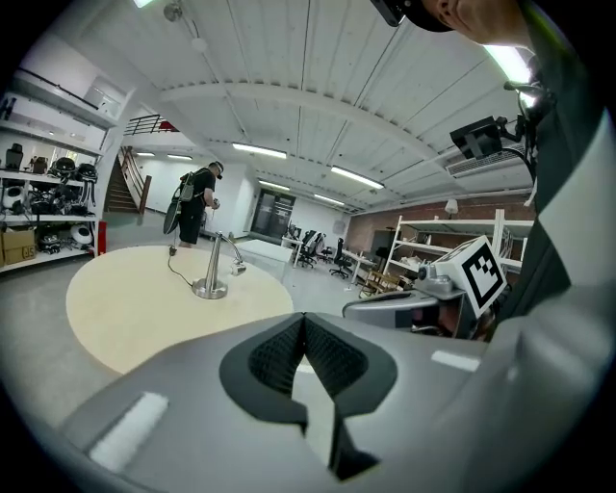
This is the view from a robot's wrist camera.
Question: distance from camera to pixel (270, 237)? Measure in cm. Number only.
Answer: 526

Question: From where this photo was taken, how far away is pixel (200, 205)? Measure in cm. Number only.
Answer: 174

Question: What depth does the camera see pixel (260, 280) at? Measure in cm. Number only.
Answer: 82

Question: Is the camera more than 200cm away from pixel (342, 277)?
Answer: yes

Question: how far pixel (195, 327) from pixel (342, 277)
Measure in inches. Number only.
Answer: 177

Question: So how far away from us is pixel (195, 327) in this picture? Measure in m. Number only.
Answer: 0.33

